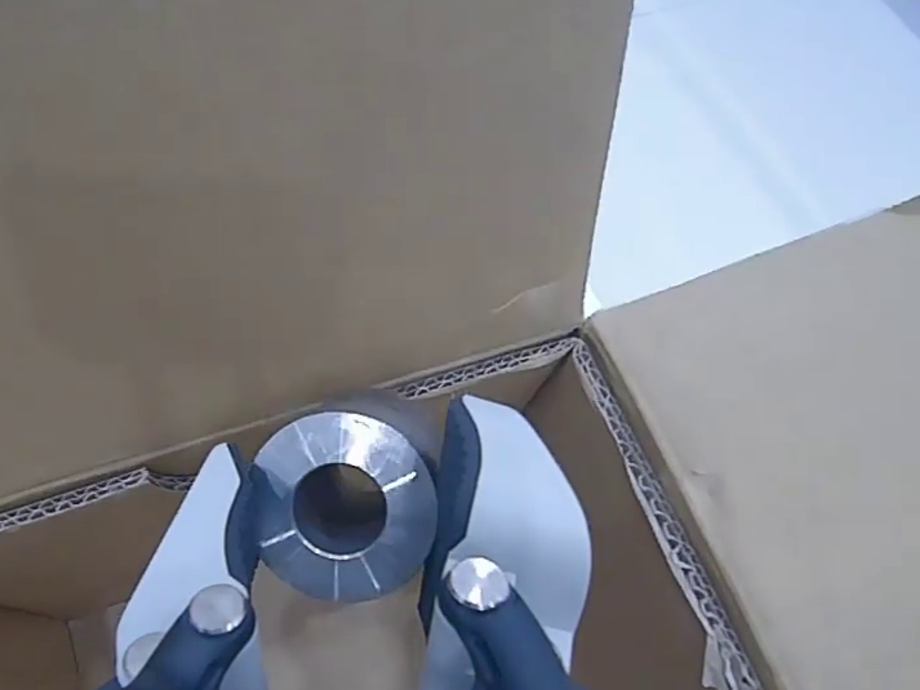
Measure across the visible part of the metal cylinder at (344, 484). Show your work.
Physical size ≈ 3.7 cm
Endpoints: (341, 405), (350, 602)
Apparent size = √((350 − 341)² + (602 − 405)²) = 197 px
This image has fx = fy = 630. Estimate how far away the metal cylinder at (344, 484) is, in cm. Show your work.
Depth = focal length × physical size / apparent size = 630 × 3.7 / 197 = 11.8 cm
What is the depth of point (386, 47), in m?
0.119
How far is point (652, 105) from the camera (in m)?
1.308
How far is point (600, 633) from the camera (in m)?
0.236
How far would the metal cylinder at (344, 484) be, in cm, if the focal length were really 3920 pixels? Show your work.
Depth = focal length × physical size / apparent size = 3920 × 3.7 / 197 = 73.6 cm
